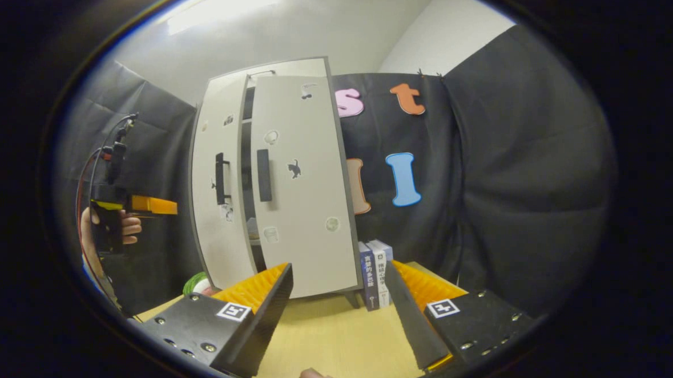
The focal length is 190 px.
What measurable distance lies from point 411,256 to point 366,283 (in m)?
0.539

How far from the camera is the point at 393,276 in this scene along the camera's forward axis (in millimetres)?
127

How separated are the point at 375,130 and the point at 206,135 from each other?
2.703ft

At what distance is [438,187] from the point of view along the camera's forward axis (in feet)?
2.955

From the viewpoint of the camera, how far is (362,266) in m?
0.504

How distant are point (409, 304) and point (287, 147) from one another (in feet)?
1.520

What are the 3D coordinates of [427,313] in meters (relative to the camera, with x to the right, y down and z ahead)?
(0.045, 0.070, 0.062)

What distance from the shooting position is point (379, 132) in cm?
95.1

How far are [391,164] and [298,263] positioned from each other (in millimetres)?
735

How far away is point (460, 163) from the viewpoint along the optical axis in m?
0.918

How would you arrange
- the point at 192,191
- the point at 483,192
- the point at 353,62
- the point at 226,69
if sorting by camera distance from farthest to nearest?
the point at 353,62
the point at 226,69
the point at 483,192
the point at 192,191

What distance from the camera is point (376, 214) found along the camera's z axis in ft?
3.053

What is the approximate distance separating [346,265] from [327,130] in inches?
17.56

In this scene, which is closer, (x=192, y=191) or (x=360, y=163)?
(x=192, y=191)

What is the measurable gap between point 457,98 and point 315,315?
1488mm

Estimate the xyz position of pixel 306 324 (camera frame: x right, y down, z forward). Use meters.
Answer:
(-0.097, 0.493, 0.428)

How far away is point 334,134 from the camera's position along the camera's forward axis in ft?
1.722

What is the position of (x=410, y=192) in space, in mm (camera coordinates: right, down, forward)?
(397, 21, 925)

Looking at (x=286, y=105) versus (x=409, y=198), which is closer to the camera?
(x=286, y=105)

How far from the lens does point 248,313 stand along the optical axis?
0.199 ft

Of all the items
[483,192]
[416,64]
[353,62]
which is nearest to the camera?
[483,192]

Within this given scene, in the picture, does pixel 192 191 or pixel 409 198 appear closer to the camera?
pixel 192 191

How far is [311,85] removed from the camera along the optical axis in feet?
1.748
